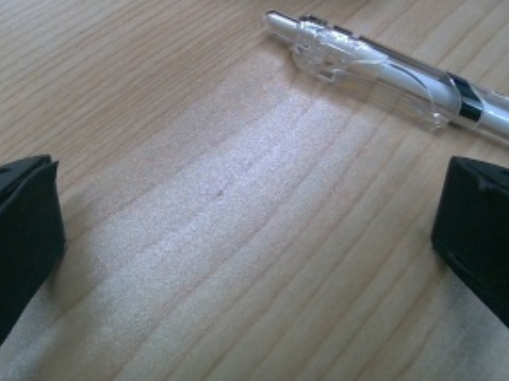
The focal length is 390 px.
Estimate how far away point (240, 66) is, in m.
0.117
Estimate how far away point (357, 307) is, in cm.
8.9
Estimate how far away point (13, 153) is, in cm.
10.4
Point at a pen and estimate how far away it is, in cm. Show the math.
Pixel: (350, 62)
Opposite edges: (423, 121), (443, 72)
Apparent size = √((443 - 423)² + (121 - 72)²) = 53 px
True size ≈ 1.4 cm
Distance from the camera = focal length × true size / apparent size = 390 × 1.4 / 53 = 10.3 cm
